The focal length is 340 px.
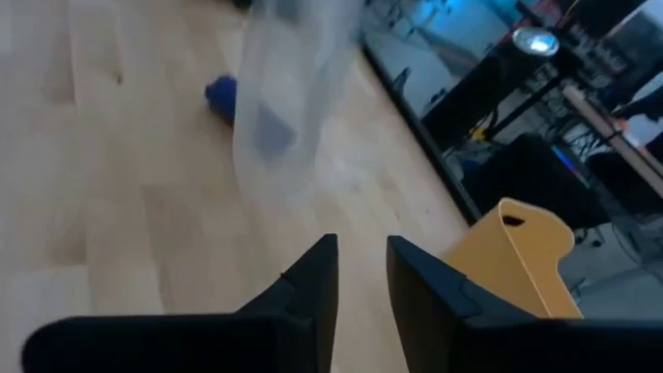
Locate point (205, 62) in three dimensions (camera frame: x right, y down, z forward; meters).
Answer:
(-0.171, -0.166, 0.442)

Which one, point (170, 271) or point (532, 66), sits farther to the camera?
point (532, 66)

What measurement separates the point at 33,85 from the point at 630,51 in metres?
2.966

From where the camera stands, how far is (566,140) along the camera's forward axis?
240.4cm

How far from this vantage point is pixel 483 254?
1.319ft

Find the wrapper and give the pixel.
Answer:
(285, 104)

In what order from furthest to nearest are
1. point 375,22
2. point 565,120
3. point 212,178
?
point 375,22, point 565,120, point 212,178

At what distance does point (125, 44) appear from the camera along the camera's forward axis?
388mm

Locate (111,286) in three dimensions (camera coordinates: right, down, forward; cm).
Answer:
(-16.1, 7.1, 24.0)

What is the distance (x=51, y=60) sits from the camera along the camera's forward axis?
32.4cm

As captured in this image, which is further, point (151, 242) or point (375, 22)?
point (375, 22)

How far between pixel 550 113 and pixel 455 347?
2.961m

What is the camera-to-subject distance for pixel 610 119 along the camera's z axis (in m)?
1.923

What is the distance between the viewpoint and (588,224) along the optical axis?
1.838 metres

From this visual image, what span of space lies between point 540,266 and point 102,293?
1.737 feet

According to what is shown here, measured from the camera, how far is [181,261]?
0.277 m

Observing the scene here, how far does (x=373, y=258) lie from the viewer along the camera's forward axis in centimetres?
39.1

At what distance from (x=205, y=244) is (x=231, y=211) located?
0.146 ft
